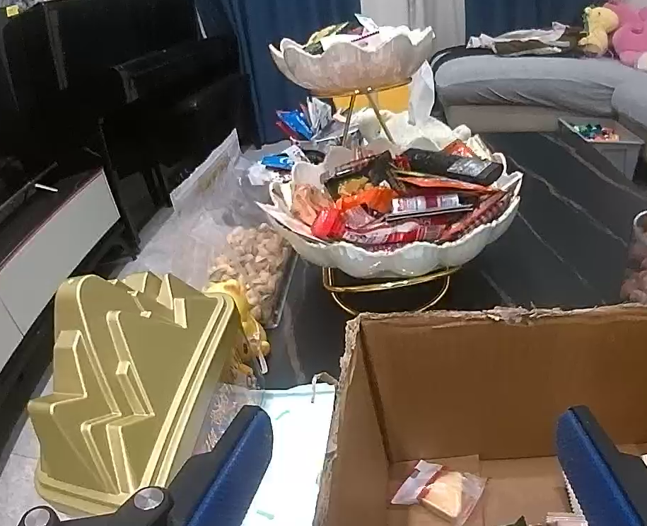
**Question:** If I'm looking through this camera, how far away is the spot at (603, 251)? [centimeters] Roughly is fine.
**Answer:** Close to 48 cm.

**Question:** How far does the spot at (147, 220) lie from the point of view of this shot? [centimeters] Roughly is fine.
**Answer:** It's roughly 188 cm from the lens.

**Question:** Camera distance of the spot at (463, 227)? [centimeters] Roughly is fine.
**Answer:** The depth is 41 cm.

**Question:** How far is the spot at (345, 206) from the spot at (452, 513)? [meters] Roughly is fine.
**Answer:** That's roughly 0.30 m.

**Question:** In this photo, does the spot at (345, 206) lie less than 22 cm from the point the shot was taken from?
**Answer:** No

